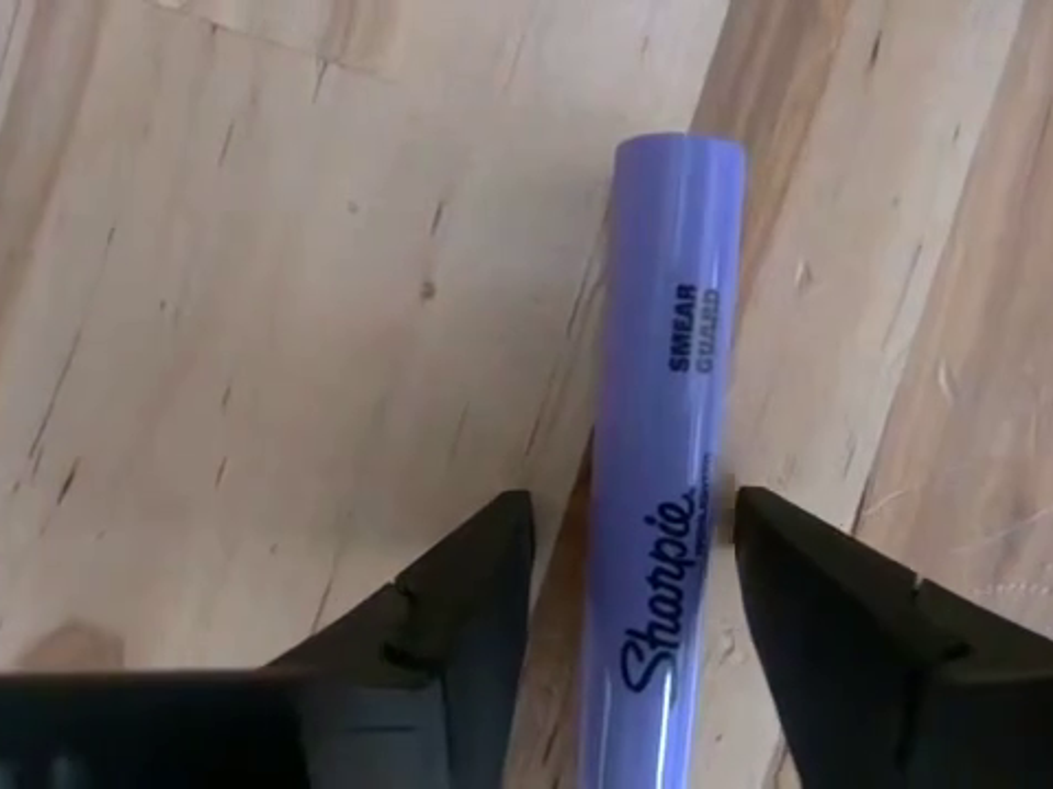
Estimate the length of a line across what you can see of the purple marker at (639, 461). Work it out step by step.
Actual span ≈ 1.5 cm
Edge pixels: (596, 458), (714, 467)
Span in pixels = √((714 − 596)² + (467 − 458)²) = 118 px
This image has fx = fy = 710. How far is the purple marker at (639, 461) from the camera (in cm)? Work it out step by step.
Depth = focal length × actual span ÷ span in pixels = 710 × 1.5 ÷ 118 = 9.0 cm
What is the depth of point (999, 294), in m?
0.104
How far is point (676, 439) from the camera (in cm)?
8.6
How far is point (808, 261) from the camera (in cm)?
10.2
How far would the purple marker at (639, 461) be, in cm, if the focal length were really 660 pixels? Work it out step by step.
Depth = focal length × actual span ÷ span in pixels = 660 × 1.5 ÷ 118 = 8.4 cm
